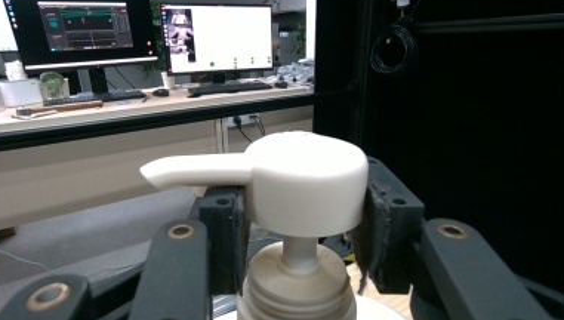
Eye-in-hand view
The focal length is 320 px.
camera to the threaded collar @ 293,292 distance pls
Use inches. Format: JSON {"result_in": 3.6}
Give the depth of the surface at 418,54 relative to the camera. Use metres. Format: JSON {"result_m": 1.113}
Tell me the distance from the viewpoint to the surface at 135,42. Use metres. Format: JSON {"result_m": 1.654}
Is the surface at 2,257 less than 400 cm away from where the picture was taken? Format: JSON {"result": true}
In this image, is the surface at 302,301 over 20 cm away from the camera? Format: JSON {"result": false}
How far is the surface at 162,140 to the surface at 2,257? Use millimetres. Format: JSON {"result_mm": 1084}
